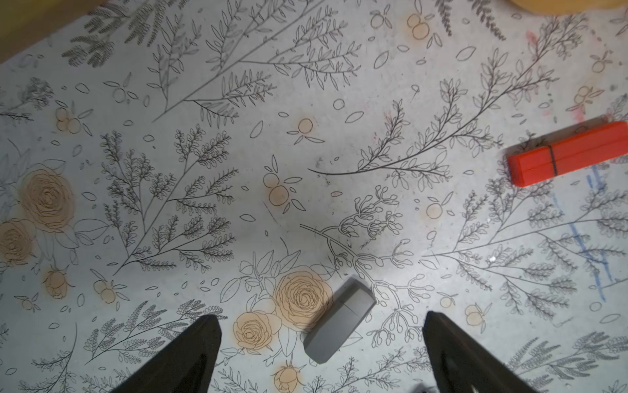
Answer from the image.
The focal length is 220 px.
the grey drive @ (339, 320) est. width (meters): 0.020
the grey drive @ (339, 320) maximum length (meters): 0.055
the red drive @ (571, 153) range from camera (meters): 0.115
the grey drive @ (339, 320) z-depth (meters): 0.135
